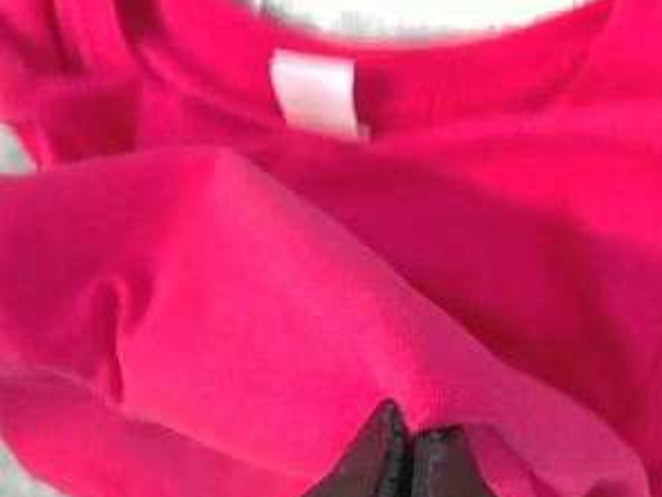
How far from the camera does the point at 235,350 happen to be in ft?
0.619

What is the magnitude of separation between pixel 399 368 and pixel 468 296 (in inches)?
4.36

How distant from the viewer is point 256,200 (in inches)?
7.48

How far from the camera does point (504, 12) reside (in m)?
0.255

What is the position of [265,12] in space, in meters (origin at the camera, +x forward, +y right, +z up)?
(0.291, -0.020, 0.075)

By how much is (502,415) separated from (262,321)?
0.056 m

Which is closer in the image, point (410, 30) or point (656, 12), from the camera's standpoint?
point (656, 12)

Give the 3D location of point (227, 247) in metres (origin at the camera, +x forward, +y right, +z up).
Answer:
(0.192, -0.022, 0.000)

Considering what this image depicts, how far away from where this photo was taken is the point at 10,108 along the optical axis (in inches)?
12.20

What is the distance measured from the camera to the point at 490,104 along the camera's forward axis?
251mm

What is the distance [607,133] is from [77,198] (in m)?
0.133

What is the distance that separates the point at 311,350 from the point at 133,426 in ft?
0.245

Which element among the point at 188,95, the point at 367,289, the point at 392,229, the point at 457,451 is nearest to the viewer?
the point at 457,451

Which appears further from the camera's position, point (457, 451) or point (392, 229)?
point (392, 229)

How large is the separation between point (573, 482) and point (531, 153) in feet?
0.340

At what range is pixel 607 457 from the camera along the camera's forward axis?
18.8 centimetres

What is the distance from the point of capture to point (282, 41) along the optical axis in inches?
11.01

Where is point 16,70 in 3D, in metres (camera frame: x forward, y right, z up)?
(0.309, -0.102, 0.058)

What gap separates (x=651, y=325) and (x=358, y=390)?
4.18 inches

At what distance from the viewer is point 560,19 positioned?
240 mm

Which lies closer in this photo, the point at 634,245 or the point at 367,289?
the point at 367,289

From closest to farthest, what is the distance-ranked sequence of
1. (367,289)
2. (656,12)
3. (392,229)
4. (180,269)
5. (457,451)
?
1. (457,451)
2. (367,289)
3. (180,269)
4. (656,12)
5. (392,229)

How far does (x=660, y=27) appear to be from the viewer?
22.2 cm
